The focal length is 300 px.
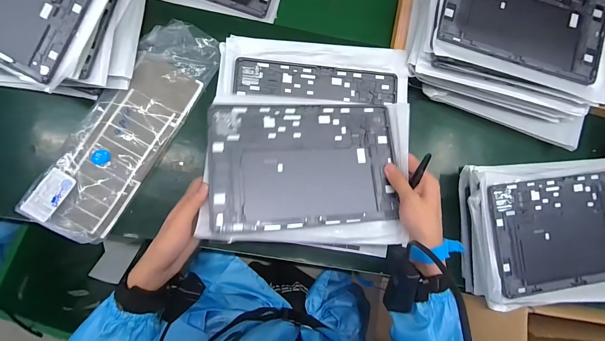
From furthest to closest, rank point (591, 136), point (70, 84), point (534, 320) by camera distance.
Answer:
1. point (591, 136)
2. point (534, 320)
3. point (70, 84)

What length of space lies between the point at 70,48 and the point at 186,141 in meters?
0.196

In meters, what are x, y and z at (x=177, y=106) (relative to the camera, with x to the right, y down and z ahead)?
(-0.201, -0.103, 0.479)

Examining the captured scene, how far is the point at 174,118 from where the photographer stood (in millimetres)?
480

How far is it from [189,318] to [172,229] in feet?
0.855

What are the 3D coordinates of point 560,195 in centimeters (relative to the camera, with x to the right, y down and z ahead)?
(40.3, 3.9, 46.4)

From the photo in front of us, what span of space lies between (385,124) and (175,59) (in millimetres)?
350

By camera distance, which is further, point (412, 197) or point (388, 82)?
point (388, 82)

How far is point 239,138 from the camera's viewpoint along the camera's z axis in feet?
1.278

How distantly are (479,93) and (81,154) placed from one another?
0.636m

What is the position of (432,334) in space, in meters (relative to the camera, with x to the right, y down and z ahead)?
(0.165, 0.208, 0.378)

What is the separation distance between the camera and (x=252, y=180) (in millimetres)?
383

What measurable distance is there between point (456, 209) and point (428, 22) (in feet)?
0.993

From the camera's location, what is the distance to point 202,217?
0.365 metres

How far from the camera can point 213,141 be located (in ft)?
1.254

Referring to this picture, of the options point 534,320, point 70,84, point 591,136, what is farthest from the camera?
point 591,136

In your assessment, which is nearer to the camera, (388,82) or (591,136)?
(388,82)

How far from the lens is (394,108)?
442 mm

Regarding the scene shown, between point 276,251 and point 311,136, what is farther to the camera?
point 276,251

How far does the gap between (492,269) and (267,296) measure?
15.15 inches

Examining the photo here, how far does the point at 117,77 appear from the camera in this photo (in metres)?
0.456

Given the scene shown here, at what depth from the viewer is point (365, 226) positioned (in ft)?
1.307

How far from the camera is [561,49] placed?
0.456 m
